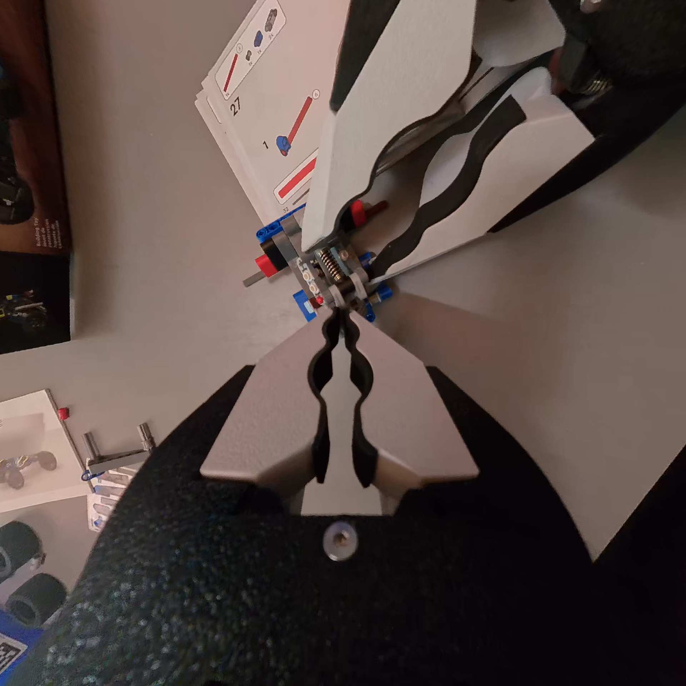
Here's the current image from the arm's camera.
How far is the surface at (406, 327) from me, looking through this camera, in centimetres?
The depth is 19.6 cm.

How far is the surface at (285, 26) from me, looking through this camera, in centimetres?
The depth is 15.5 cm.

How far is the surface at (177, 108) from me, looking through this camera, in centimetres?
The depth is 19.1 cm.

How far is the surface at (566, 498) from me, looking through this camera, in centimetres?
The depth is 20.1 cm.

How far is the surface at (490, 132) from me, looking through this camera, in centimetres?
The depth is 9.7 cm.

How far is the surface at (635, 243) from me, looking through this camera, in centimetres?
The depth is 16.6 cm.

